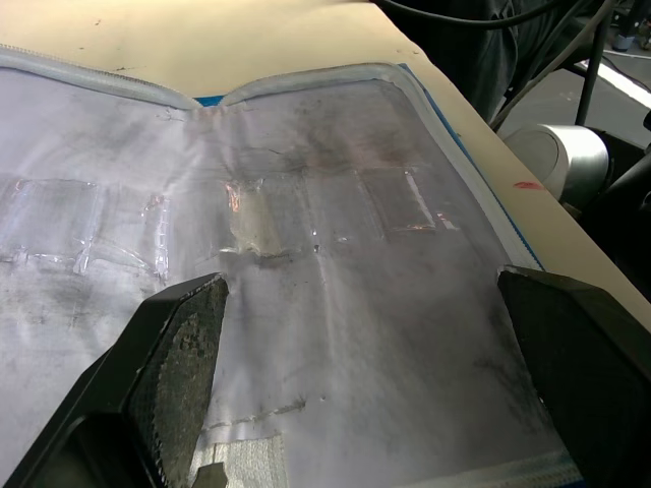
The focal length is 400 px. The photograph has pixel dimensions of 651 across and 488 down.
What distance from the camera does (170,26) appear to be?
212 mm

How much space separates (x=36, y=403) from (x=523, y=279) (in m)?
0.10

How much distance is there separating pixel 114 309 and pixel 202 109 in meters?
0.09

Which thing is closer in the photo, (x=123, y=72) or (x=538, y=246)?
(x=538, y=246)

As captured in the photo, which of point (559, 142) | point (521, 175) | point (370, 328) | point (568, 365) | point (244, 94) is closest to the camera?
point (568, 365)

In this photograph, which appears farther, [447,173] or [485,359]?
[447,173]

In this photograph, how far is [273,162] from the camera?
0.438ft

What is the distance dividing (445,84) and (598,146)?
0.688 feet

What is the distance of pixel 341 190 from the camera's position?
12.4 centimetres

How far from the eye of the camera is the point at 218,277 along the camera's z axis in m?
0.10

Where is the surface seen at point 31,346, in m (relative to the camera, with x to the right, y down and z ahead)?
(-0.066, 0.023, 0.088)

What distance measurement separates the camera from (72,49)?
19.0cm

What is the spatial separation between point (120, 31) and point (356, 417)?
22.4cm

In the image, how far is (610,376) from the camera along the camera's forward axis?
63mm

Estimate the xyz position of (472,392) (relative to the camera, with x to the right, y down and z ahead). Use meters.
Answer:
(0.032, 0.032, 0.086)

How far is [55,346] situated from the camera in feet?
0.29

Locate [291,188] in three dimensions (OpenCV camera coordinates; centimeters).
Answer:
(-1.0, -1.7, 12.5)

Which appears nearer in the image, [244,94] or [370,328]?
[370,328]

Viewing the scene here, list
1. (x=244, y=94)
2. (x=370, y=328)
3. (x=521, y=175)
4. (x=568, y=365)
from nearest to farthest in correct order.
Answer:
1. (x=568, y=365)
2. (x=370, y=328)
3. (x=521, y=175)
4. (x=244, y=94)

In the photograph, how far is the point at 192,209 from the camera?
11.8cm

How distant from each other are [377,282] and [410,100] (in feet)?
0.28

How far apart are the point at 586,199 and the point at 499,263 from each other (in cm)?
25.4

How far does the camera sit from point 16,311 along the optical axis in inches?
3.62
